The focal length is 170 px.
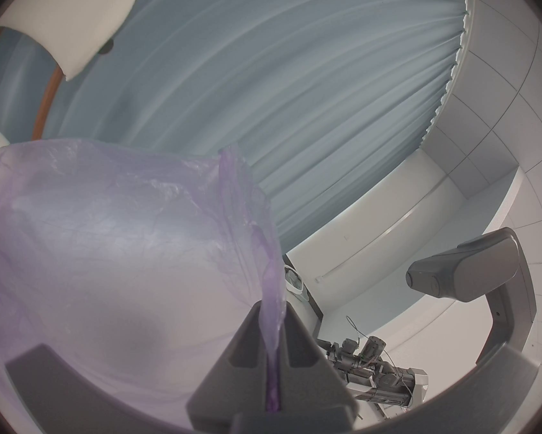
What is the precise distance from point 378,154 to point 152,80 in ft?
5.34

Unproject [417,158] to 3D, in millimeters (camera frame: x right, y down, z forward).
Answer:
(2094, -824, 1835)

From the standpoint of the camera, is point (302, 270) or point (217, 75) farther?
point (302, 270)

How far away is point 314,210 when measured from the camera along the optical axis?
1536mm

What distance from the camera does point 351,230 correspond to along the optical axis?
208.5cm

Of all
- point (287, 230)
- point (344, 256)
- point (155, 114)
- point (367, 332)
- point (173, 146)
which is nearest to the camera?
point (155, 114)

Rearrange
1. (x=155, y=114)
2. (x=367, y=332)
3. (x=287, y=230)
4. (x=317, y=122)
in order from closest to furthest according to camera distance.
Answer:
(x=155, y=114)
(x=317, y=122)
(x=367, y=332)
(x=287, y=230)

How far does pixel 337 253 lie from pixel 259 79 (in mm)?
2122

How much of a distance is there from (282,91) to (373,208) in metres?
2.01

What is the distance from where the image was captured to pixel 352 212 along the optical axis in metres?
2.10

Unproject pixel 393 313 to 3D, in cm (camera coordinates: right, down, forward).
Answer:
(92.2, 72.7, 97.3)

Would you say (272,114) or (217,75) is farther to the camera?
(272,114)

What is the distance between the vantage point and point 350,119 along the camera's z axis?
2.524 feet

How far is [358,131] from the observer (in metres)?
0.89

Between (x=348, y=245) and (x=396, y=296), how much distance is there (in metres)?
0.96

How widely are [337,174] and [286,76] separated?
2.884ft

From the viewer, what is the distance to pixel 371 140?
1056 mm

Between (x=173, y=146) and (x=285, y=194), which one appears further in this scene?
(x=285, y=194)

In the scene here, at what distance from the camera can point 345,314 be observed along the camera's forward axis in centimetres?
163.5

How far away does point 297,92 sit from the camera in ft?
1.77

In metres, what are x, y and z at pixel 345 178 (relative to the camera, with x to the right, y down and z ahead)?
(0.638, -0.325, 1.341)

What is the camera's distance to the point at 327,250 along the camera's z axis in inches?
85.48

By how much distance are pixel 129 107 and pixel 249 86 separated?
375mm
